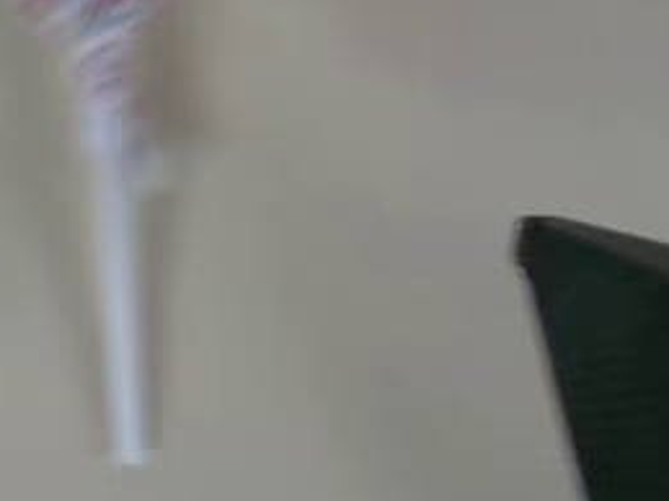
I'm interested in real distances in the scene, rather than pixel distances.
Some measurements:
**Question:** Can you measure the spot at pixel (x=11, y=81) to the spot at pixel (x=135, y=448)? A rough figure will do. Reply in plain English.
**Answer:** Straight-line distance, the spot at pixel (x=11, y=81) to the spot at pixel (x=135, y=448): 50 mm.

**Question:** How far off is the spot at pixel (x=218, y=86) from the spot at pixel (x=120, y=331)? A rough figure will do. Reply in plain English.
**Answer:** A string stretched from the spot at pixel (x=120, y=331) to the spot at pixel (x=218, y=86) would measure 34 mm.

**Question:** If I'm looking through this camera, how far away is the spot at pixel (x=120, y=331)? A rough figure will do. Reply in plain English.
**Answer:** The distance between the lens and the spot at pixel (x=120, y=331) is 131 mm.

**Question:** Depth to the spot at pixel (x=135, y=448), please. A rough figure will do. Reply in plain English.
**Answer:** The camera's distance to the spot at pixel (x=135, y=448) comes out to 130 mm.

**Question:** is the camera less than 200 mm away from the spot at pixel (x=218, y=86)
**Answer:** yep

**Question:** I'm wondering how far the spot at pixel (x=223, y=112) is from the spot at pixel (x=125, y=370). A rough figure will do. Reply in plain English.
**Answer:** distance from the spot at pixel (x=125, y=370) to the spot at pixel (x=223, y=112) is roughly 36 mm

**Question:** What is the distance between the camera and the spot at pixel (x=171, y=318)? A rough figure will do. Reply in plain English.
**Answer:** The image puts the spot at pixel (x=171, y=318) at a depth of 132 mm.

